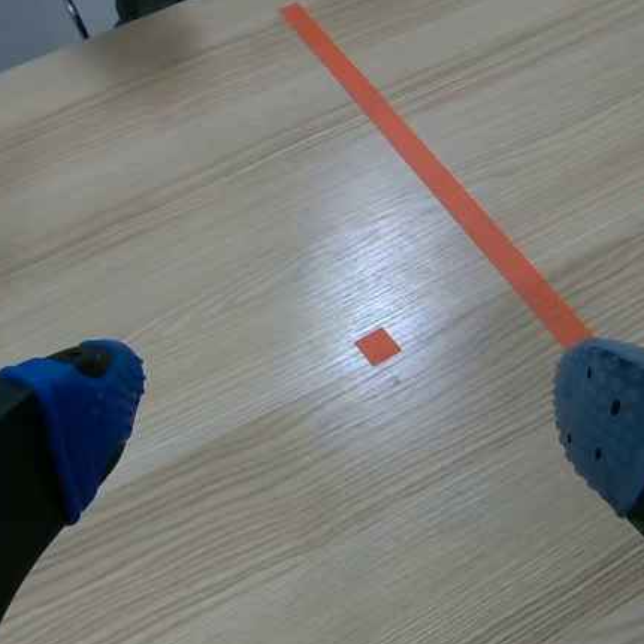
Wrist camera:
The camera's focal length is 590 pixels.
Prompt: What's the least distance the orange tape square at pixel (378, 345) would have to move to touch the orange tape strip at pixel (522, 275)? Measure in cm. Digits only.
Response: 8.1

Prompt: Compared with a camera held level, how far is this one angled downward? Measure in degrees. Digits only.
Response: 61

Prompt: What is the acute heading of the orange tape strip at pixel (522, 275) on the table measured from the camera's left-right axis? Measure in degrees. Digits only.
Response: 62

